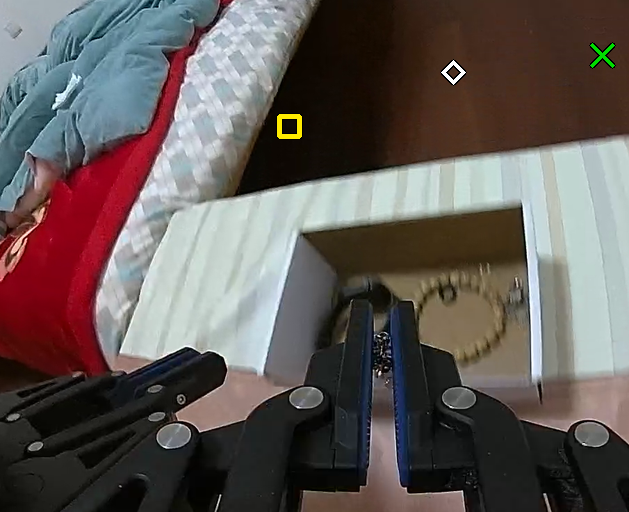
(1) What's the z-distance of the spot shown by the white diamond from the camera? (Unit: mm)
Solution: 1128 millimetres
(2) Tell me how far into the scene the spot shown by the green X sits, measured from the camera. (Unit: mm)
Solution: 884 millimetres
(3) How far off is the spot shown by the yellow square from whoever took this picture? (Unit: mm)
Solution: 1360 millimetres
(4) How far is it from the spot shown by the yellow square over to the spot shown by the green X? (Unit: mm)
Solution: 997 millimetres
